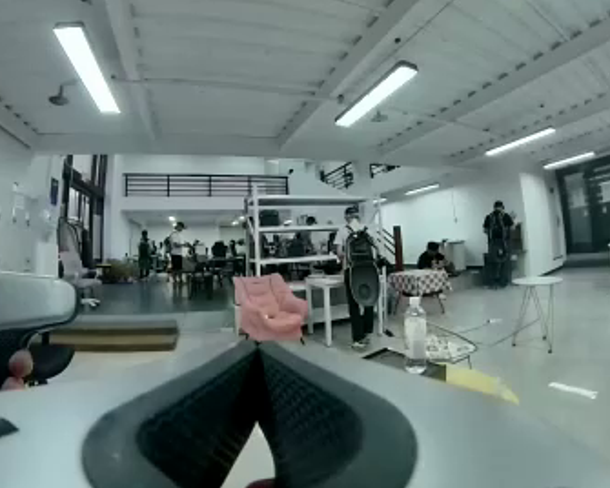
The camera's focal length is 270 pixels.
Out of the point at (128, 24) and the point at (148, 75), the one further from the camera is the point at (148, 75).
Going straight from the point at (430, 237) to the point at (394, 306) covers 221 centimetres.
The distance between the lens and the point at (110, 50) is 165 centimetres.
